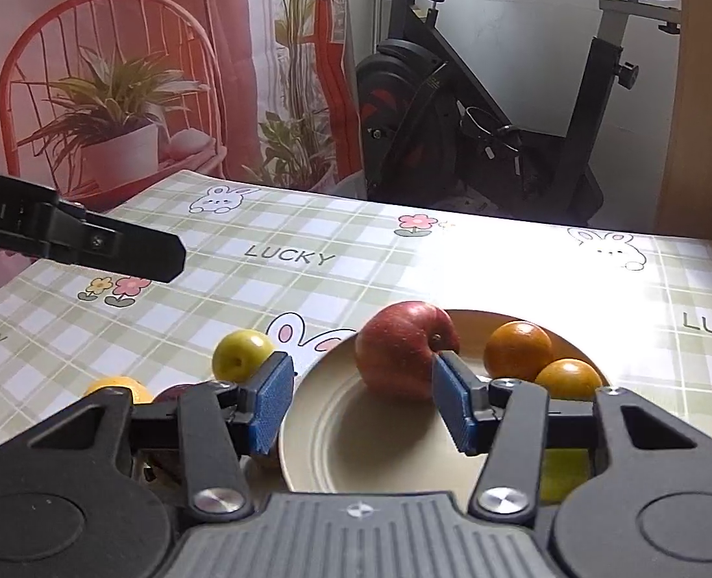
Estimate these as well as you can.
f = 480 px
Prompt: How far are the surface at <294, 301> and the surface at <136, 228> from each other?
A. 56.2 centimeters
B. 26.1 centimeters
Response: B. 26.1 centimeters

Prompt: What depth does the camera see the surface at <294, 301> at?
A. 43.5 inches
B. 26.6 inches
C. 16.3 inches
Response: C. 16.3 inches

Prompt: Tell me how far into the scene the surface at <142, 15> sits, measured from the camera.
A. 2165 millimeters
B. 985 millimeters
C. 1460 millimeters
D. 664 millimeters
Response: D. 664 millimeters

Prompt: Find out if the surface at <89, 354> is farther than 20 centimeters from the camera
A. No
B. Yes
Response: B. Yes

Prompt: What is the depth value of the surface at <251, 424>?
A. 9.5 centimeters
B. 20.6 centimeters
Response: A. 9.5 centimeters

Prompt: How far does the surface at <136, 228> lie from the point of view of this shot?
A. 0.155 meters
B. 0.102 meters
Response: A. 0.155 meters

